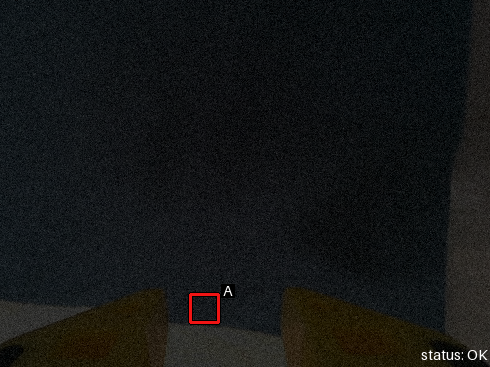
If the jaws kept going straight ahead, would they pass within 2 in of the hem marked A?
yep

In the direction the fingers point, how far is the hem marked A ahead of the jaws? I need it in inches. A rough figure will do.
1

